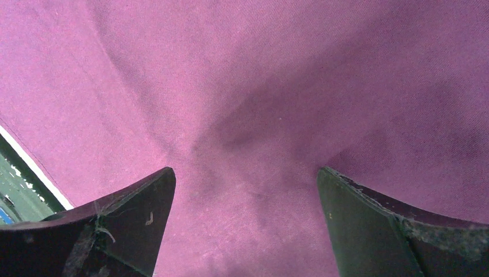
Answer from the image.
Input: how far is the cloth at (245, 92) in front of gripper along the direction its pointing
Measure in inches.
Output: 1.4 inches in the pointing direction.
